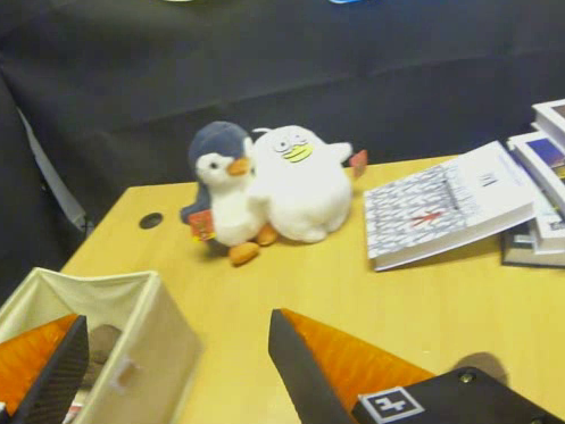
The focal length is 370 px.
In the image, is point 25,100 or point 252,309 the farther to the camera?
point 25,100

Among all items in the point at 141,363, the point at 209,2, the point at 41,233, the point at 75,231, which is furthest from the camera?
the point at 75,231

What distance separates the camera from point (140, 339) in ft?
1.056

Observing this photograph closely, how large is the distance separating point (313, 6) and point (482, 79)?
42.9 centimetres

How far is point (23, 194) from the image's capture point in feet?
2.998

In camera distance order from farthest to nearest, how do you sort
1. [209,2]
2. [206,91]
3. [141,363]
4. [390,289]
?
[206,91], [209,2], [390,289], [141,363]

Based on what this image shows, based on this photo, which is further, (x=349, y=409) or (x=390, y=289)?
(x=390, y=289)

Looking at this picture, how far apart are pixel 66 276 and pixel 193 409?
248 millimetres

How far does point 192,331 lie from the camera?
1.500 ft

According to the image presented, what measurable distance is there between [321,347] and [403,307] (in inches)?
14.92

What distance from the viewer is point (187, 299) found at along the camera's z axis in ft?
1.852

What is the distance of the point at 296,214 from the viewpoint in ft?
1.878

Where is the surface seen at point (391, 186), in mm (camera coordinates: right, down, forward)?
(189, -44, 622)

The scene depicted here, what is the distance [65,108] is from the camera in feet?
2.907

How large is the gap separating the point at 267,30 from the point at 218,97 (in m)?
0.221

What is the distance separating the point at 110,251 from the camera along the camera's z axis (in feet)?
2.412

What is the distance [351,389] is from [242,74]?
82.3 centimetres

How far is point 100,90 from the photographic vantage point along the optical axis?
33.37 inches

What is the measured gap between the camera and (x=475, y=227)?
454mm

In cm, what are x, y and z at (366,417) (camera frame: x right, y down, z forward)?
(2.5, 5.9, 8.0)

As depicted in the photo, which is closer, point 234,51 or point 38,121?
point 234,51

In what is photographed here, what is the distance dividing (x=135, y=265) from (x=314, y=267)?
346mm

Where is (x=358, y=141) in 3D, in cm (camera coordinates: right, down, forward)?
(18.6, -18.4, 86.3)
